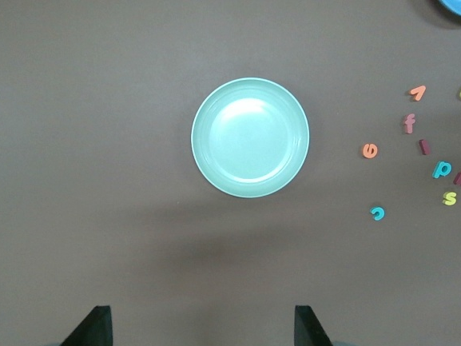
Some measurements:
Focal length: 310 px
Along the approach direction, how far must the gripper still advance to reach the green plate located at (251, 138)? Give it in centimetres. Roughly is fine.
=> 38 centimeters
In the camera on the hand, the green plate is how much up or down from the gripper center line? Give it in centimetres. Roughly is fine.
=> 13 centimeters up
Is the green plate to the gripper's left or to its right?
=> right
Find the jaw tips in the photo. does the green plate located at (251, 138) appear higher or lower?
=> higher
